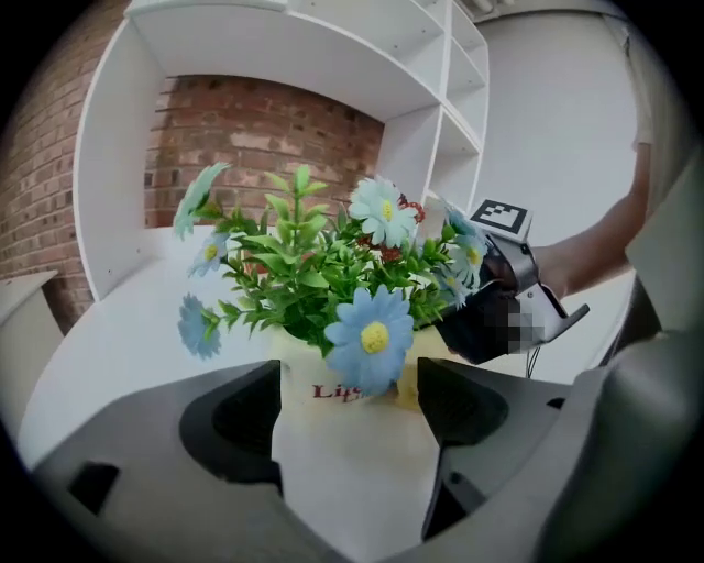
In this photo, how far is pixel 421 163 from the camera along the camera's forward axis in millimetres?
366

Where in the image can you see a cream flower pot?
(305, 372)

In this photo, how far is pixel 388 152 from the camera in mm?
456

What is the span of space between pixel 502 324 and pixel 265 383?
0.211 m

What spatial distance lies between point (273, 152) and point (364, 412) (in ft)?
2.090

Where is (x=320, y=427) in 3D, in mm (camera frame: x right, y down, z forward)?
(-27, 121, 109)

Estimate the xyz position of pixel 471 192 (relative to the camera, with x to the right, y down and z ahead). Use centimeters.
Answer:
(42.3, -31.4, 48.1)

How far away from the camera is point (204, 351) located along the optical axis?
0.458ft

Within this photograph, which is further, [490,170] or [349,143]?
[490,170]

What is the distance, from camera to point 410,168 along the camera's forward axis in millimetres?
397

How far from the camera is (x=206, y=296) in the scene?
225mm

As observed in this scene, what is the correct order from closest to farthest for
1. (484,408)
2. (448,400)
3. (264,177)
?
(484,408) → (448,400) → (264,177)

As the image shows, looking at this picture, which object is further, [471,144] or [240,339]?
[471,144]

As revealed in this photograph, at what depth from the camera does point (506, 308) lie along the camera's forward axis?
0.130 meters

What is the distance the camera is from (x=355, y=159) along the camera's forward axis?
54.2 cm

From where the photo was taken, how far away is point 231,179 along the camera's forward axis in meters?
0.381

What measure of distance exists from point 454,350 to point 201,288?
0.397 meters

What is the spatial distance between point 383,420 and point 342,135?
0.732 meters
